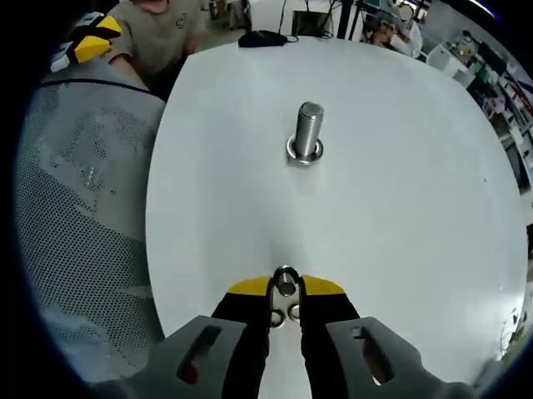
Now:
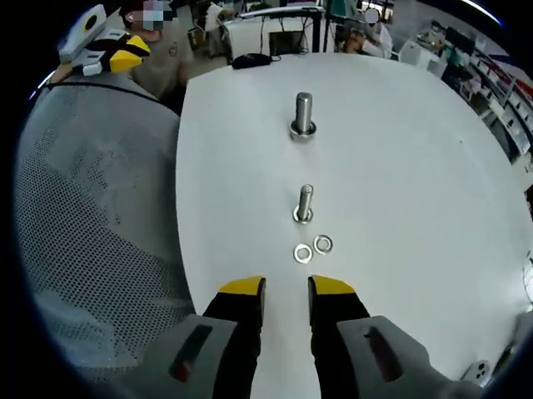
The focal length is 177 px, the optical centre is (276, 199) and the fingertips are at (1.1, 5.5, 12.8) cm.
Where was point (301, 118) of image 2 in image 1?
[304, 139]
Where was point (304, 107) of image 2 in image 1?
[309, 126]
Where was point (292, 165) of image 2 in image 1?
[286, 194]
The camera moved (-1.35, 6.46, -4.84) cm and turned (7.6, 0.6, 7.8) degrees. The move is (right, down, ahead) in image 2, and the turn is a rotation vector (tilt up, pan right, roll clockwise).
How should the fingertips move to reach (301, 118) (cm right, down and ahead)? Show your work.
Same point in image 1: (304, 139)
Lens distortion: too large to triangulate
Estimated depth ≈ 19.9 cm
Right of the camera ≈ 3.1 cm
Down from the camera ≈ -9.9 cm
From the fingertips = (right, down, depth) − fingertips = (3.1, -9.9, 19.9) − (1.1, 5.5, 12.8) = (2.0, -15.4, 7.1) cm
Would the fingertips close on that exact spot? no
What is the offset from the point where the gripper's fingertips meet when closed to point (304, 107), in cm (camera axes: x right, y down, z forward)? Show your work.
Same point in image 1: (309, 126)
Lens distortion: too large to triangulate
Estimated depth ≈ 18.4 cm
Right of the camera ≈ 3.3 cm
Down from the camera ≈ -10.7 cm
From the fingertips = (right, down, depth) − fingertips = (3.3, -10.7, 18.4) − (1.1, 5.5, 12.8) = (2.2, -16.2, 5.6) cm
Would the fingertips close on that exact spot? no
